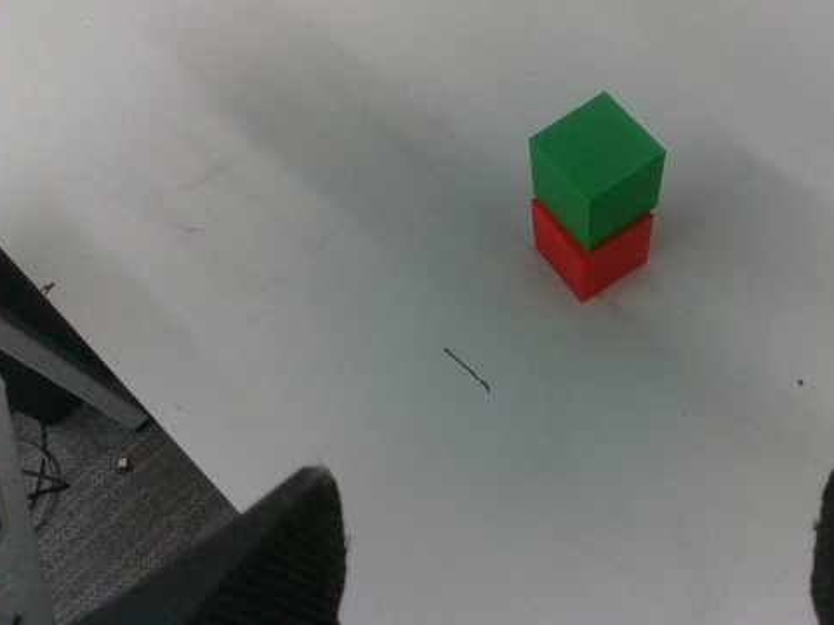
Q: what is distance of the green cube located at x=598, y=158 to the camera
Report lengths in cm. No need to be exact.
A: 38 centimeters
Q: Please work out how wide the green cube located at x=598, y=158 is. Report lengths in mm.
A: 65 millimeters
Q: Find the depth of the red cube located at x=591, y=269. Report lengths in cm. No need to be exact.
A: 44 centimeters
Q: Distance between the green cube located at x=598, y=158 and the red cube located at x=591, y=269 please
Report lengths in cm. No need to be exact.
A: 7 centimeters
